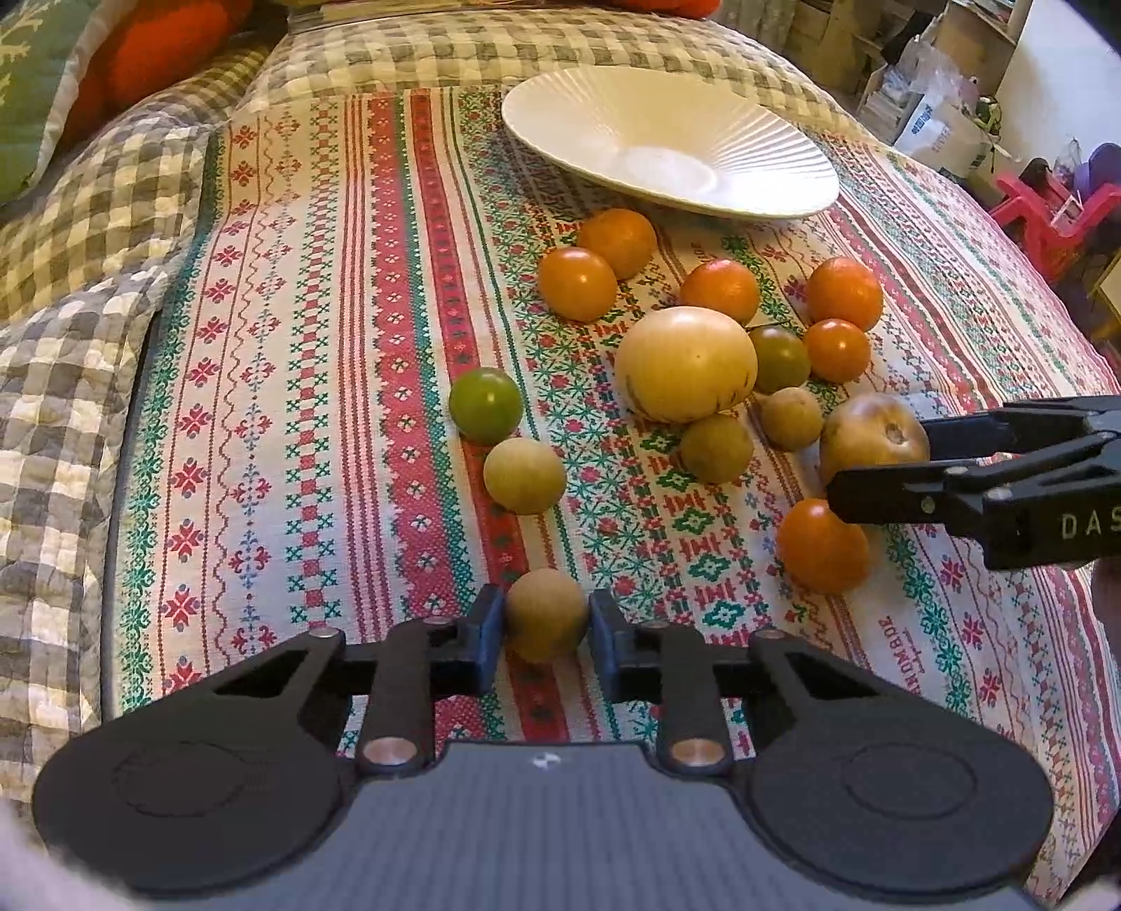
Question: What is the true 3D distance from the white plate at pixel <679, 140> to the small tan fruit at pixel <792, 413>?
Answer: 24.5 centimeters.

Question: how far away is the soft patterned cloth at pixel <371, 242> from the camera in this shot
Answer: 25.3 centimeters.

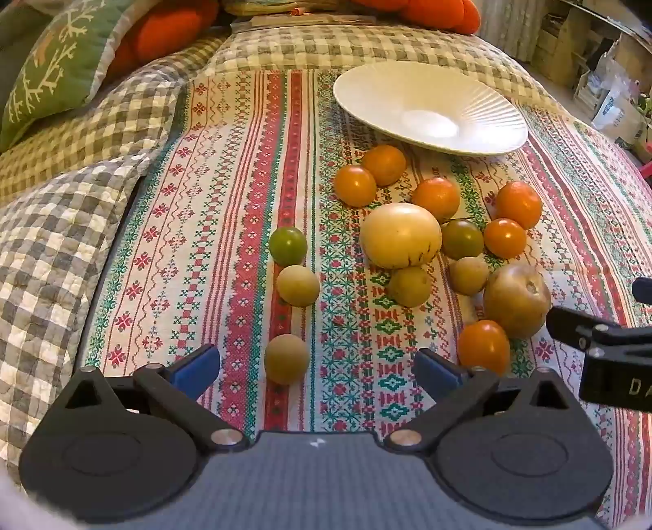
Question: What is the true 3D distance from the white plate at pixel <428, 105> to the pale yellow fruit at pixel <297, 284>?
Answer: 28.6 centimeters.

Question: how far away is the white plate from the camera in this shot
Answer: 30.9 centimeters.

